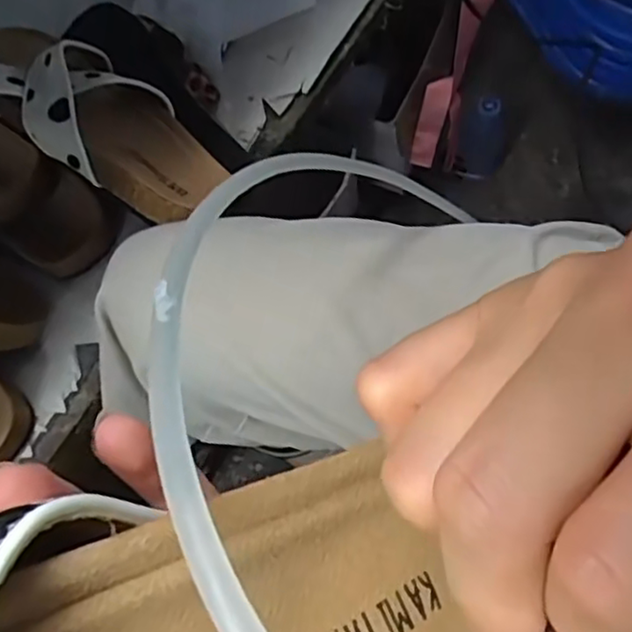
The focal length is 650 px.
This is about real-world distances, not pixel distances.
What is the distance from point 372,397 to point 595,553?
50mm

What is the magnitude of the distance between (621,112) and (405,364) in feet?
3.336

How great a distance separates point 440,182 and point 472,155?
0.062m

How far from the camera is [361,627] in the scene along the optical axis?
146 mm

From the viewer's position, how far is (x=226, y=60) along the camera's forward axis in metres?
0.555

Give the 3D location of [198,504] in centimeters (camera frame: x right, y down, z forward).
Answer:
(-2.0, 3.3, 11.8)

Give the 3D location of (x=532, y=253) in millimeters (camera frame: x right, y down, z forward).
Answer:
(132, -38, 387)

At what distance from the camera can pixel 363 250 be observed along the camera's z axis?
37.7 centimetres

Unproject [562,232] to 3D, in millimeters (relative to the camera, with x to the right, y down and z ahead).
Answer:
(161, -54, 412)

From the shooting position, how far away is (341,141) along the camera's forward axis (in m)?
0.774

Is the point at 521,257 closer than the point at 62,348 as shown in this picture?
Yes

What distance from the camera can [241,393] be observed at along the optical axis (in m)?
0.382

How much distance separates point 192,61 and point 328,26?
12.0 cm

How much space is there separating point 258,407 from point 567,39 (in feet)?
2.257

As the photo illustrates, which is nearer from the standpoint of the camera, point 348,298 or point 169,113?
point 348,298

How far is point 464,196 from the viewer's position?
966 mm

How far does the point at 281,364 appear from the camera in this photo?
0.362 meters

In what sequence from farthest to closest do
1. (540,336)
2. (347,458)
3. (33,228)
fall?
(33,228) → (347,458) → (540,336)

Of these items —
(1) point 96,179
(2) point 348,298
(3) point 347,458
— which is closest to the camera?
(3) point 347,458

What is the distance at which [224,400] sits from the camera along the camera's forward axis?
0.395m

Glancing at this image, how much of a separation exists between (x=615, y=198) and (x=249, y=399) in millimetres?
801

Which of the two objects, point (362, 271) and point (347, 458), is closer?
point (347, 458)

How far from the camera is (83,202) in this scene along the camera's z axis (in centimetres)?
50.0
